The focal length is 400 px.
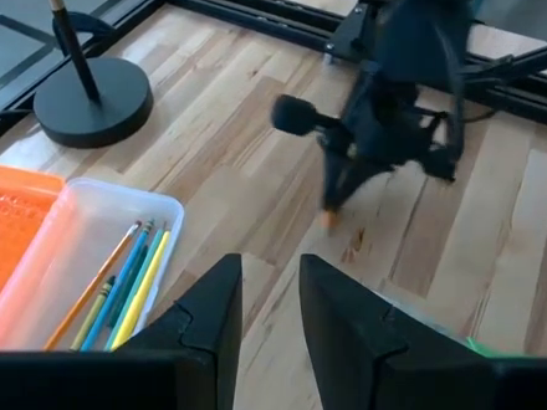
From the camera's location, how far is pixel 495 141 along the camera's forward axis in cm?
52.6

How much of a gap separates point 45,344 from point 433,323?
1.184 feet

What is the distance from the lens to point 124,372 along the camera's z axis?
0.03 meters

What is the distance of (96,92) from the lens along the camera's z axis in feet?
1.66

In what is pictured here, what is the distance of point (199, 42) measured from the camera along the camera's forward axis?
0.62 metres

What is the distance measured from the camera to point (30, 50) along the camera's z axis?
1.97m

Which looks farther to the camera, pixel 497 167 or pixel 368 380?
pixel 497 167

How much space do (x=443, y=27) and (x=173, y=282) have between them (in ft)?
1.04

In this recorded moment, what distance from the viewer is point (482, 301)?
15.90 inches

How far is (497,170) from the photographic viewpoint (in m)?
0.50

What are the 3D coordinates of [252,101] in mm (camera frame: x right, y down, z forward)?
(-30, -143, 553)

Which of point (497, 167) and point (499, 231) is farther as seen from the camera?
point (497, 167)

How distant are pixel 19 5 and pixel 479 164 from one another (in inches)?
104.96

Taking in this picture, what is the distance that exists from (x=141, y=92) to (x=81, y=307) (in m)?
0.29

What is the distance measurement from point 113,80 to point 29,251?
0.26 metres

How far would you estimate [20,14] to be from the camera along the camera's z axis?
215.5 cm

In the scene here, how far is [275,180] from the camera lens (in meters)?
0.48

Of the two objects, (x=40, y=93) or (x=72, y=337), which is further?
(x=40, y=93)

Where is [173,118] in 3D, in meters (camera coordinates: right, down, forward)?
(-0.135, -0.116, 0.530)

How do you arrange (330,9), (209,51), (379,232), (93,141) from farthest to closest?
(330,9) → (209,51) → (93,141) → (379,232)

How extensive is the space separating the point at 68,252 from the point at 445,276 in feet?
1.28

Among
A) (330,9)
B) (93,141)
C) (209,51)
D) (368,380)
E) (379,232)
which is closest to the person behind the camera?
(368,380)

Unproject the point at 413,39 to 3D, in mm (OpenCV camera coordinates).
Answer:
(101, -121, 301)
